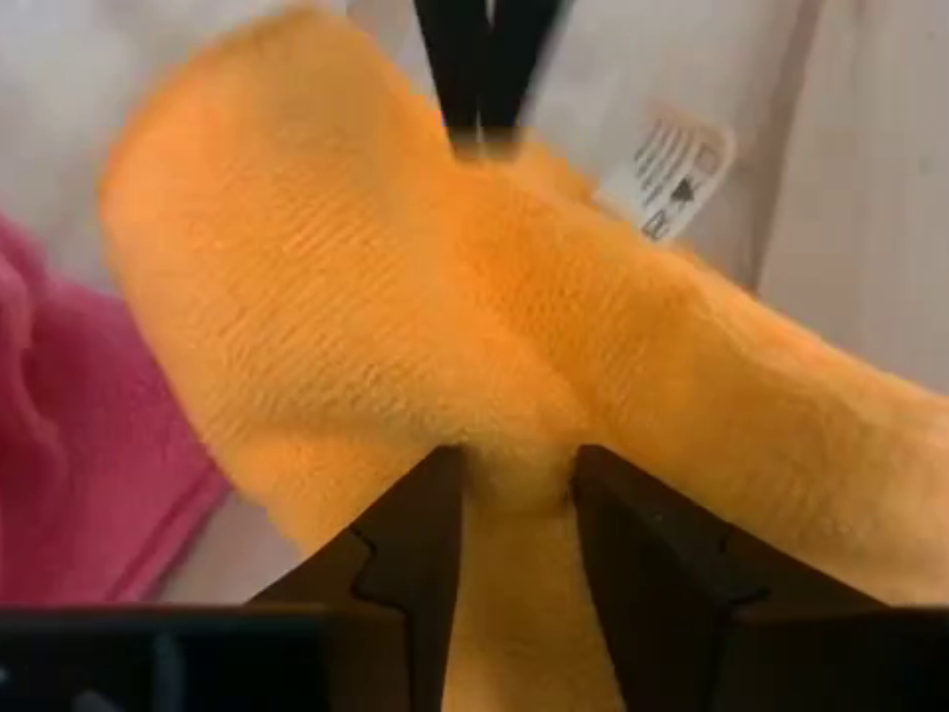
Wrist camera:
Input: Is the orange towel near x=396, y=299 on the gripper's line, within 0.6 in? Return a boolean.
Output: false
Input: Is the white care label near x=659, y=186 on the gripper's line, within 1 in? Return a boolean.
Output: false
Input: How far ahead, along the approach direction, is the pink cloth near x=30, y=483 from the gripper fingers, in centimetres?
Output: 2 cm
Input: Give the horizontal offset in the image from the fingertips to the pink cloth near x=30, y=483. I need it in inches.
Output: left by 4 in
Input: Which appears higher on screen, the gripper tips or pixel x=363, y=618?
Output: the gripper tips
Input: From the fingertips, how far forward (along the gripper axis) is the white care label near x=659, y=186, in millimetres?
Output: 69 mm
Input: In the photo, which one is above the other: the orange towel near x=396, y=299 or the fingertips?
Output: the orange towel near x=396, y=299
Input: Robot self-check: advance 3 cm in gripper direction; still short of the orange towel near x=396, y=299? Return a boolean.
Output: false
